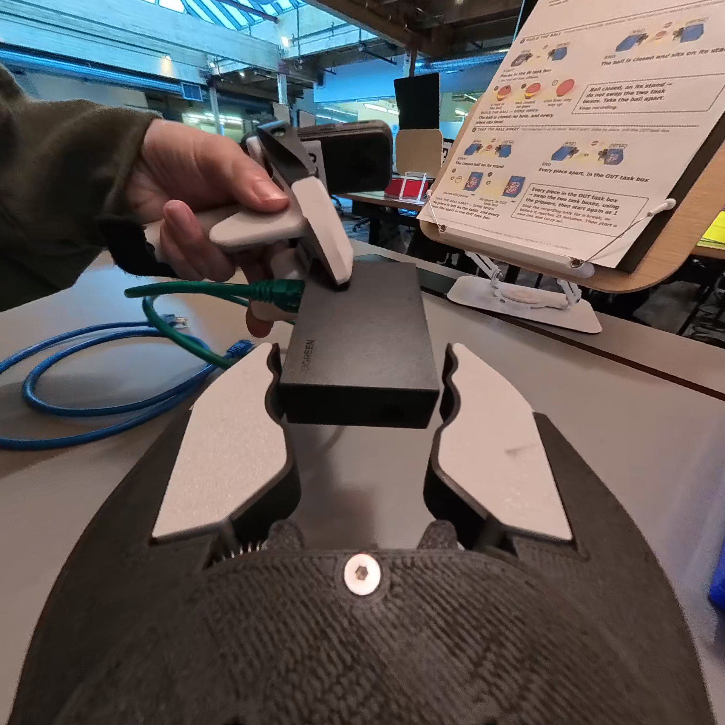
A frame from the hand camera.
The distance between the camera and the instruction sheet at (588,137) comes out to 0.36 metres.
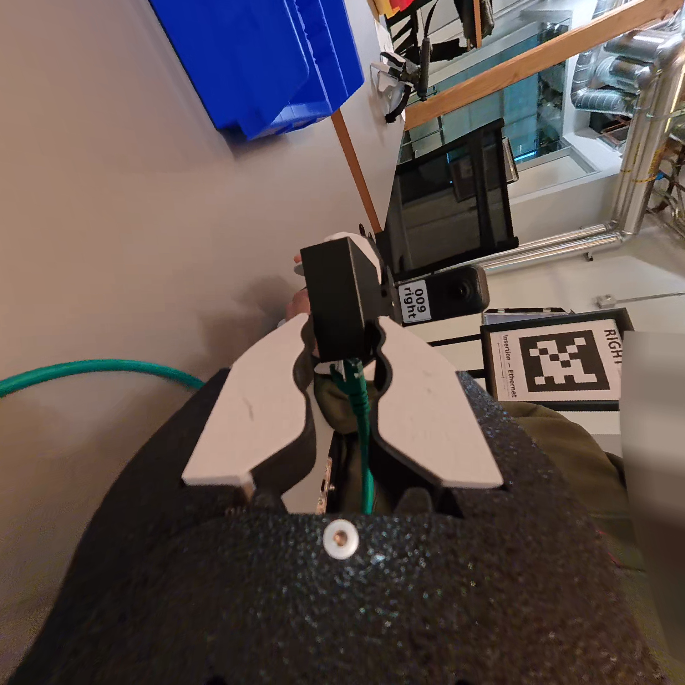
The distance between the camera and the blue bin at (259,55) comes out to 0.21 metres.
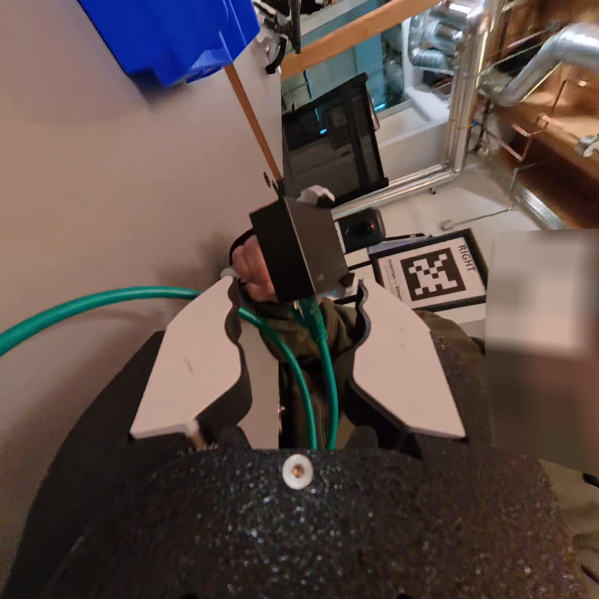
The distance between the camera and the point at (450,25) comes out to 2.91 metres.
